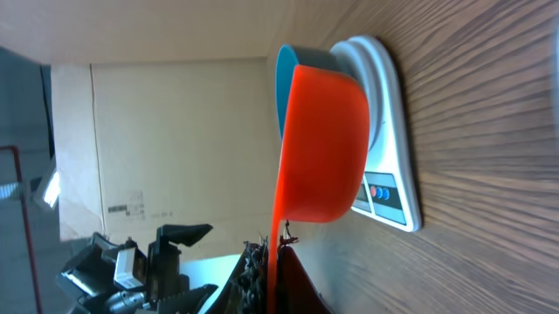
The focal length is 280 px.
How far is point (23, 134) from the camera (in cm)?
249.9
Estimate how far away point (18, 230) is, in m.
2.589
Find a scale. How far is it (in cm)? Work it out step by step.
Pixel: (387, 203)
Edges: (359, 35), (388, 224)
Apparent size = sqrt((388 - 359)^2 + (224 - 35)^2) = 191 px
Actual size ≈ 21.4 cm
Distance = focal length * actual size / apparent size = 280 * 21.4 / 191 = 31.4 cm
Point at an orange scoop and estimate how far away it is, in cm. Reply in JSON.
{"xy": [325, 143], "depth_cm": 9.4}
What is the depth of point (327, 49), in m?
0.478
